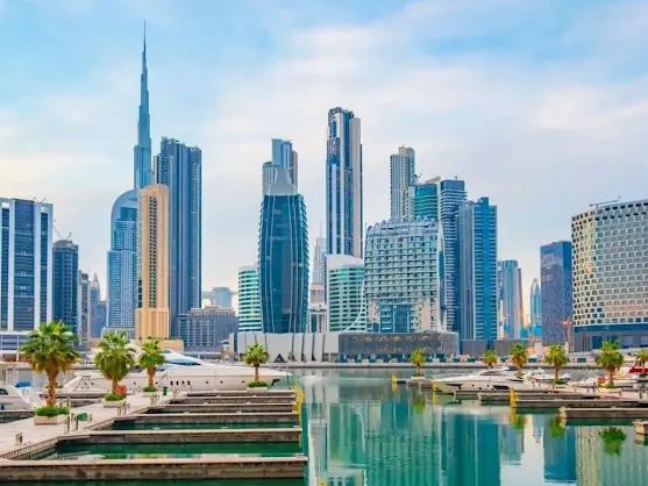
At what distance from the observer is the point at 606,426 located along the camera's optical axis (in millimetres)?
76057

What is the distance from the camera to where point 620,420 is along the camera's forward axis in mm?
78863

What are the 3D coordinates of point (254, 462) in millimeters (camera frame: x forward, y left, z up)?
(48042, 3508, -11023)

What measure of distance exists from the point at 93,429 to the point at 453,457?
23563mm

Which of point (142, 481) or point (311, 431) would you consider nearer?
point (142, 481)

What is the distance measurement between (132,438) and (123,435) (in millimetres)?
570

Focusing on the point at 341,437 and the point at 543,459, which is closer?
the point at 543,459

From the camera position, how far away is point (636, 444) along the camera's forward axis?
210 ft

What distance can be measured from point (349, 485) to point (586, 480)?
1311 centimetres

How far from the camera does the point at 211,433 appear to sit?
61241mm

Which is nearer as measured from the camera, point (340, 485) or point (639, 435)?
point (340, 485)

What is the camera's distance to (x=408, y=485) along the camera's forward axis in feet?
170

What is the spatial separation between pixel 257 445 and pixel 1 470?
18193 mm

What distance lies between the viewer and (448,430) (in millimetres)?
76970

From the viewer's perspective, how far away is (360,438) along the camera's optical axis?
239 ft

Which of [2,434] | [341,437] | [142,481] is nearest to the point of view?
[142,481]

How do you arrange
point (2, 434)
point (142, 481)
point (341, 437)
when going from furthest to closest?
point (341, 437), point (2, 434), point (142, 481)

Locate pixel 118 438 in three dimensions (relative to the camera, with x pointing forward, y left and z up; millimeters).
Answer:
(60071, 12936, -12315)

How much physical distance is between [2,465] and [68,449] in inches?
461

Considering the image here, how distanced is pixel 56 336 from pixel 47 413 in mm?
5431

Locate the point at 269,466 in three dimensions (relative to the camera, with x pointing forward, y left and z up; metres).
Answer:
(48.01, 2.75, -11.25)

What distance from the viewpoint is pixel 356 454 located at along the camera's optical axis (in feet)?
209

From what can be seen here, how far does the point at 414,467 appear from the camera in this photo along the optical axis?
58.0m
